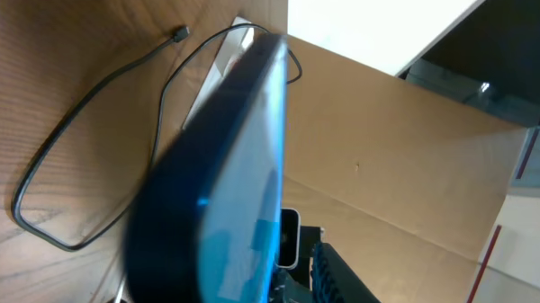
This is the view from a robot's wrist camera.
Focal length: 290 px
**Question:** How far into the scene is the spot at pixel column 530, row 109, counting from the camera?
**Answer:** About 83.6 cm.

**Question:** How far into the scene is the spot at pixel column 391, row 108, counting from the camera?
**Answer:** About 85.8 cm.

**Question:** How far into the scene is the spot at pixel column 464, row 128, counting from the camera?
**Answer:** About 82.5 cm.

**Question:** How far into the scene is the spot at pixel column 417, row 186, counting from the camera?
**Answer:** About 82.9 cm.

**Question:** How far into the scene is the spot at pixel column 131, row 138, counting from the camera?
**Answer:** About 34.6 cm.

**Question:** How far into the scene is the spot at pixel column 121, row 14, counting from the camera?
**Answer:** About 24.4 cm.

